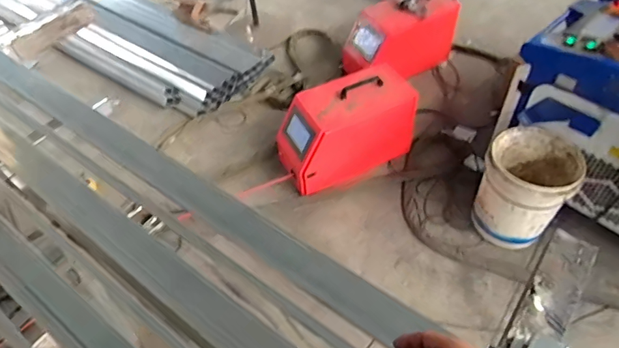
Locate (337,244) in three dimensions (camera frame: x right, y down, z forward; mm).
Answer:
(106, 271, 1721)

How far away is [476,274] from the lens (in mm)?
1672

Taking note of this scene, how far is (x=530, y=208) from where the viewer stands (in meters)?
1.514

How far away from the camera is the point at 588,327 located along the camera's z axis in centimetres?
148.8

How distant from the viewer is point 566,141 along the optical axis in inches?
63.87

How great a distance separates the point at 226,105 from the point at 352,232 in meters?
1.004

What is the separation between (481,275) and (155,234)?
1.253m

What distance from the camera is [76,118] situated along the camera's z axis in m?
1.125

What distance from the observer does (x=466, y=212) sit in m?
1.890

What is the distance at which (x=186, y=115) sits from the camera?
224.4 centimetres

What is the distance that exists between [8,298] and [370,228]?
49.05 inches

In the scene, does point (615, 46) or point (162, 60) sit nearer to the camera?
point (615, 46)

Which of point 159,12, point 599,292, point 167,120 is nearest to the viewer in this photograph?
point 599,292

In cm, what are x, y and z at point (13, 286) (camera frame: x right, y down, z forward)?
(-53.2, 20.2, 80.8)

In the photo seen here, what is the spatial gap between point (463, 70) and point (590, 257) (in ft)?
6.167

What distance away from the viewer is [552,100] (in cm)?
159.4

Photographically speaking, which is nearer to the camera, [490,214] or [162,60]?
[490,214]

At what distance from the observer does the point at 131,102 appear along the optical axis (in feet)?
7.528

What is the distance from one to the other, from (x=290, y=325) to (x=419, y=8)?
1.969m

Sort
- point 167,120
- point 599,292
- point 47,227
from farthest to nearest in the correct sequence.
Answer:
point 167,120 > point 599,292 > point 47,227

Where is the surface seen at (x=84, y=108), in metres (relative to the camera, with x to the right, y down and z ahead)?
(-0.569, -0.166, 1.137)

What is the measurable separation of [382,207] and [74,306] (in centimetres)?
126.8

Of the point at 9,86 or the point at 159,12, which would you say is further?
the point at 159,12
